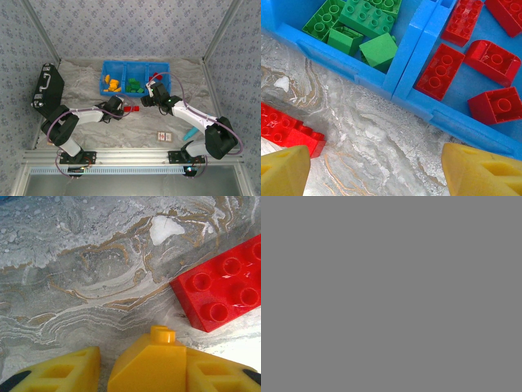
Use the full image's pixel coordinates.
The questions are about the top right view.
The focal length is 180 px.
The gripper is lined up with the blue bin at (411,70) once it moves 3 cm right and 2 cm up.
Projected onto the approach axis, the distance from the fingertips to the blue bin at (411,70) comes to 7 cm.
